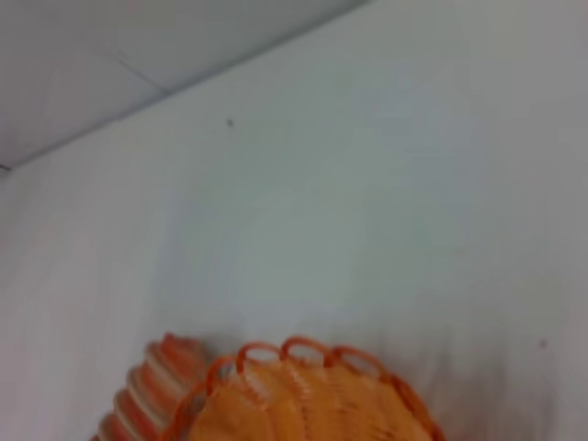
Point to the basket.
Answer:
(303,396)

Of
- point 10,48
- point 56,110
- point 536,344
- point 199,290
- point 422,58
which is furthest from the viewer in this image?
point 56,110

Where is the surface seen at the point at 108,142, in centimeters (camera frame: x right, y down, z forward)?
(-20.4, -8.4, 59.6)

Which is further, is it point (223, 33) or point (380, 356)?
point (223, 33)

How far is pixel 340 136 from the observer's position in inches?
13.77

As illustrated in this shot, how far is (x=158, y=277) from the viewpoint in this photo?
1.426ft

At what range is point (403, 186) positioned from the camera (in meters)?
0.30

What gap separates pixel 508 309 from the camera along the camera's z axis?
238 millimetres

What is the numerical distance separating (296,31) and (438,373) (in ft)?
0.92

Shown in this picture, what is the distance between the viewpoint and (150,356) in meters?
0.35

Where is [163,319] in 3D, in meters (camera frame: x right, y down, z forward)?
(-0.100, 0.071, 0.409)

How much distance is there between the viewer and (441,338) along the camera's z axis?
10.01 inches

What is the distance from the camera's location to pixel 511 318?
236 millimetres

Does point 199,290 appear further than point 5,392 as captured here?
No

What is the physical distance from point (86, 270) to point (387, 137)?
0.33 metres

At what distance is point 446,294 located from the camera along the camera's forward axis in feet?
0.85

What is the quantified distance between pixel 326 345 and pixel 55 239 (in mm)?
412

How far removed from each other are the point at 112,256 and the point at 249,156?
0.18 metres
